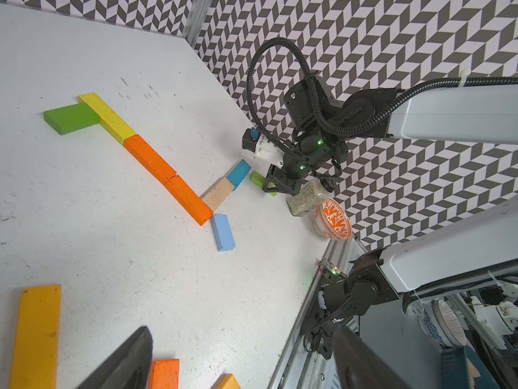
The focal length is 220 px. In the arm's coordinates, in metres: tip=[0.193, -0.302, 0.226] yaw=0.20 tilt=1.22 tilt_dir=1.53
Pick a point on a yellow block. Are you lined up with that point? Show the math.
Yellow block: pixel (34, 358)
Going straight down, the gripper lands at: (127, 367)
Gap right in the image ~ -0.080 m
Gap up in the image ~ 0.003 m
Image right, in the arm's axes = (cos(yaw), sin(yaw)) = (cos(0.20), sin(0.20)) = (0.980, 0.199)
Image up, in the arm's axes = (-sin(yaw), cos(yaw)) = (-0.199, 0.980)
Move = gap right * image right + gap up * image up = -0.080 * (0.980, 0.199) + 0.003 * (-0.199, 0.980) = (-0.079, -0.013) m
New position = tip + move = (0.193, -0.302) + (-0.079, -0.013) = (0.114, -0.315) m
Distance to move = sqrt((-0.079)**2 + (-0.013)**2) = 0.080 m
Lined up (within 0.02 m)? 0.080 >= 0.02, so no
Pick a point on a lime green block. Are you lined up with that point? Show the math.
Lime green block: pixel (71, 118)
Going straight down, the gripper lands at: (127, 367)
Gap right in the image ~ -0.160 m
Gap up in the image ~ 0.267 m
Image right, in the arm's axes = (cos(yaw), sin(yaw)) = (cos(0.20), sin(0.20)) = (0.980, 0.199)
Image up, in the arm's axes = (-sin(yaw), cos(yaw)) = (-0.199, 0.980)
Move = gap right * image right + gap up * image up = -0.160 * (0.980, 0.199) + 0.267 * (-0.199, 0.980) = (-0.210, 0.230) m
New position = tip + move = (0.193, -0.302) + (-0.210, 0.230) = (-0.017, -0.072) m
Distance to move = sqrt((-0.210)**2 + 0.230**2) = 0.311 m
Lined up (within 0.02 m)? 0.311 >= 0.02, so no
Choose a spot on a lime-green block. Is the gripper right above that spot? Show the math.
Lime-green block: pixel (257, 179)
Going straight down, the gripper lands at: (127, 367)
Gap right in the image ~ 0.193 m
Gap up in the image ~ 0.355 m
Image right, in the arm's axes = (cos(yaw), sin(yaw)) = (cos(0.20), sin(0.20)) = (0.980, 0.199)
Image up, in the arm's axes = (-sin(yaw), cos(yaw)) = (-0.199, 0.980)
Move = gap right * image right + gap up * image up = 0.193 * (0.980, 0.199) + 0.355 * (-0.199, 0.980) = (0.118, 0.386) m
New position = tip + move = (0.193, -0.302) + (0.118, 0.386) = (0.311, 0.084) m
Distance to move = sqrt(0.118**2 + 0.386**2) = 0.404 m
Lined up (within 0.02 m)? 0.404 >= 0.02, so no
